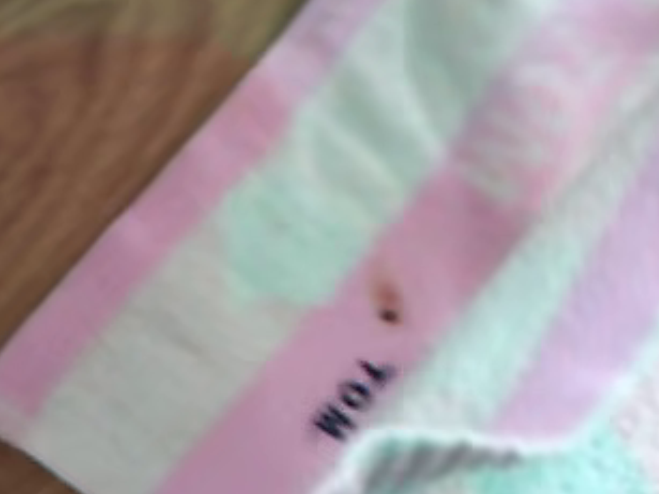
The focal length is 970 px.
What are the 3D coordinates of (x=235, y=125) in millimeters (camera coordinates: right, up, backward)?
(-20, 25, -205)

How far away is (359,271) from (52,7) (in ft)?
0.28

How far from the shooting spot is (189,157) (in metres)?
0.20

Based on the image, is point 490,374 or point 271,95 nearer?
point 490,374

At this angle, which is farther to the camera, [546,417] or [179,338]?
[179,338]

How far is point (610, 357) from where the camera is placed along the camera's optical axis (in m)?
0.17

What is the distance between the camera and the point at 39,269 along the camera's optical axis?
0.19 meters

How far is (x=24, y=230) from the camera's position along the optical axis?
19.6cm

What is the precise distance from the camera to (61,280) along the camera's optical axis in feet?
0.64

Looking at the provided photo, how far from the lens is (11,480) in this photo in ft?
0.61

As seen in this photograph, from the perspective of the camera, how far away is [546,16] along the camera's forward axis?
218 mm

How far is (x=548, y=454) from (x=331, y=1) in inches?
4.15

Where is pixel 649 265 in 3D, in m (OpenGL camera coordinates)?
(0.058, -0.004, -0.180)

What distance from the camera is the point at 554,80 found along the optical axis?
215 millimetres

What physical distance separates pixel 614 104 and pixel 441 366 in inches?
2.87

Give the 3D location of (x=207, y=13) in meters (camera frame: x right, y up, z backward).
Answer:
(-0.026, 0.049, -0.209)

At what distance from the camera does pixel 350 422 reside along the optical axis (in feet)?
0.64

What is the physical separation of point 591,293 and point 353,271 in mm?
49

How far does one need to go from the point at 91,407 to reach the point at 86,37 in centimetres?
7.7

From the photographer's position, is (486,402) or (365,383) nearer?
(486,402)

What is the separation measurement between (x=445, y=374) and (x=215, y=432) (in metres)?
0.05
